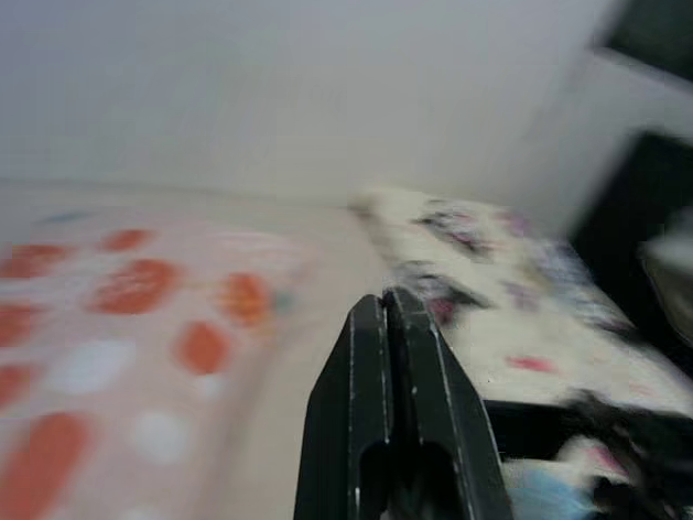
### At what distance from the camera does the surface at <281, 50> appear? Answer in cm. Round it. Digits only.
87

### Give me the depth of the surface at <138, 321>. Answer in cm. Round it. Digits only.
44

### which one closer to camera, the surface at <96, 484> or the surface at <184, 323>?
surface at <96, 484>

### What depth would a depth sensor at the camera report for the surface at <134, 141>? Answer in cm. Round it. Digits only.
86

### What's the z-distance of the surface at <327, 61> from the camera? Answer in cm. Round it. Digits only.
92

